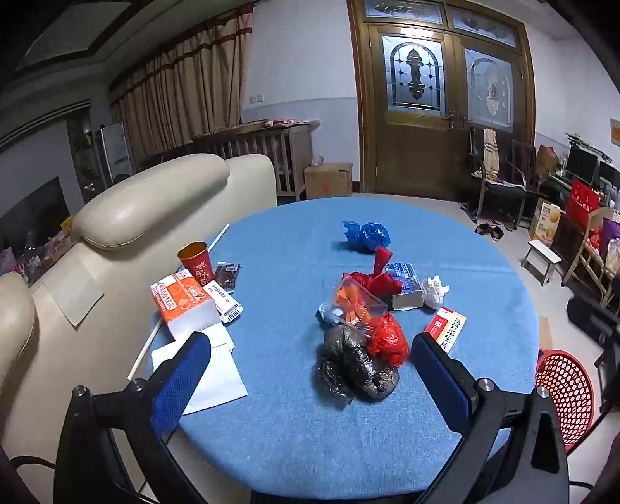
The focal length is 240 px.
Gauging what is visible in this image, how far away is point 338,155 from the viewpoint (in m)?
2.509

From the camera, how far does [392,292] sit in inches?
14.30

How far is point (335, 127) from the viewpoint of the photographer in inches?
91.56

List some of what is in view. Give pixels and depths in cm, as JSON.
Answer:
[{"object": "wooden door", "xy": [438, 128], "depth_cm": 202.2}, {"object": "round blue tabletop", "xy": [295, 427], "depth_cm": 24.6}]

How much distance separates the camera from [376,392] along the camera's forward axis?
256mm

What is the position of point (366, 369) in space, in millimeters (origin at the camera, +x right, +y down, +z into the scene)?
(70, 126, 268)

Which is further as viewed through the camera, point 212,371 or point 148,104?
point 148,104

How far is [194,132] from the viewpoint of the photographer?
2.611m

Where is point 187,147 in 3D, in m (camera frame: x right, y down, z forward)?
(-1.437, -1.398, 2.291)

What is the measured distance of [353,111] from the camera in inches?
85.34

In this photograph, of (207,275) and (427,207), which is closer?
(207,275)

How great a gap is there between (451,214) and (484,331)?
2.228 m

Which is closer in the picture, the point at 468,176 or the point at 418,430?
the point at 418,430

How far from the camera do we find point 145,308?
47.0cm

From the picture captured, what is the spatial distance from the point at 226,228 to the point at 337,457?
68.6cm

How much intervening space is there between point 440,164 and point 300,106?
5.678 feet

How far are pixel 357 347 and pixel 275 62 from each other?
118.76 inches

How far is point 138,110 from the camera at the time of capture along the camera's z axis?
2.443 metres
